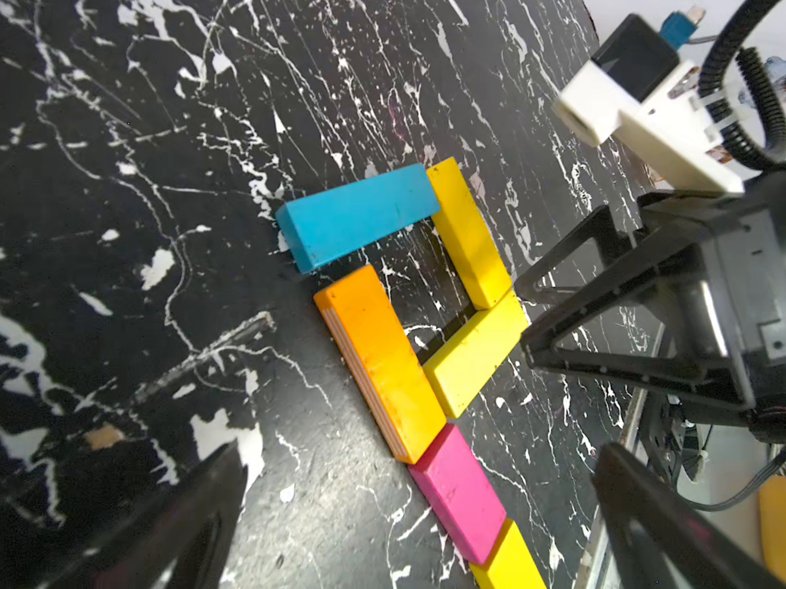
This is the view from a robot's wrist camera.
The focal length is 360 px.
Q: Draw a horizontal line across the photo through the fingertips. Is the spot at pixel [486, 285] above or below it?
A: In the photo, the spot at pixel [486, 285] is above the fingertips.
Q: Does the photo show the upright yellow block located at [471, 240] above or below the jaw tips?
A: The upright yellow block located at [471, 240] appears above the jaw tips in the photo.
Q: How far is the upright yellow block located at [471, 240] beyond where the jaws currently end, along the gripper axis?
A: Counting only the direction the gripper points, the upright yellow block located at [471, 240] is ahead of the jaw tips by 14.1 cm.
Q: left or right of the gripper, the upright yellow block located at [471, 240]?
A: In the photo, the upright yellow block located at [471, 240] is found to the right of the gripper.
